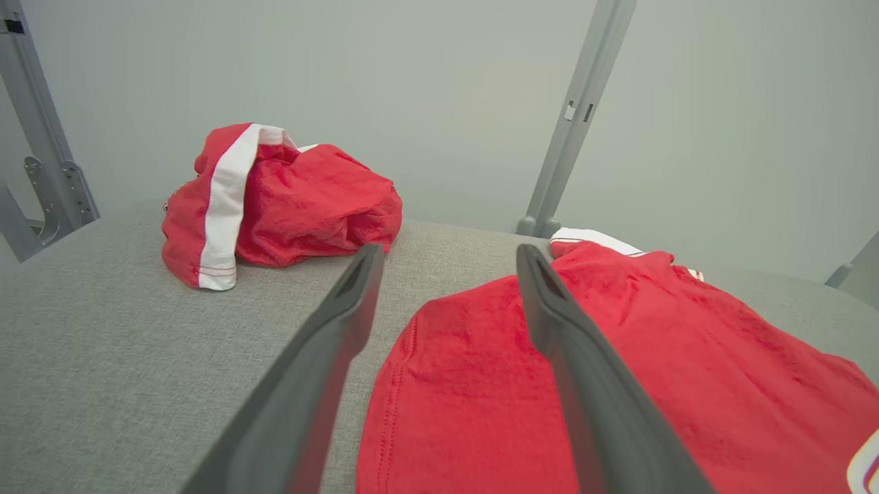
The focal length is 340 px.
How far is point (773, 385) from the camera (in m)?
0.256
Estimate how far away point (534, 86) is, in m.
0.628
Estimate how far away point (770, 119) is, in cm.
65.1
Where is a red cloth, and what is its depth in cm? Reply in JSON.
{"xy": [316, 208], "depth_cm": 27.7}
